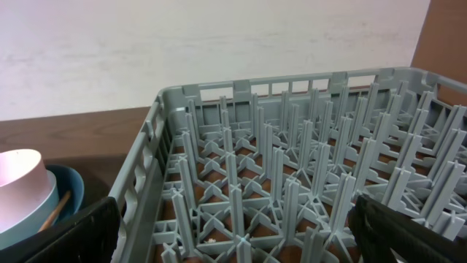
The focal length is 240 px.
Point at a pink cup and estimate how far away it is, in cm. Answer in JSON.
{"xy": [25, 183], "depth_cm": 25.0}
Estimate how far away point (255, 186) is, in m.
0.31
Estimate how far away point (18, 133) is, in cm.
52.4
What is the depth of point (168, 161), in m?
0.37
